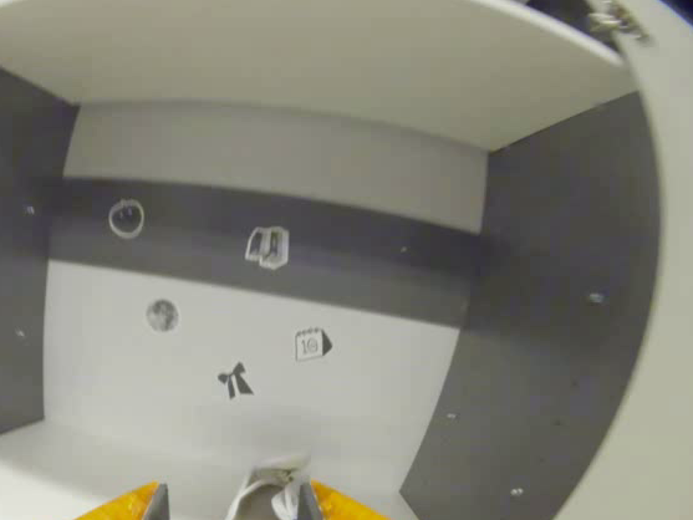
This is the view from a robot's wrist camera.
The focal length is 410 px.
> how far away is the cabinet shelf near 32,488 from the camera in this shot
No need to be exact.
About 21 centimetres
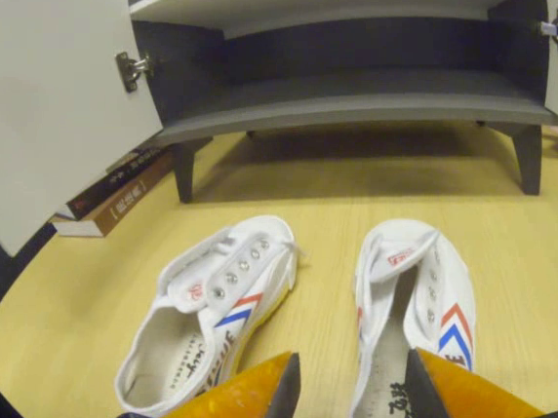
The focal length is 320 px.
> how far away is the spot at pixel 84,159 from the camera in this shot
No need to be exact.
About 26 centimetres
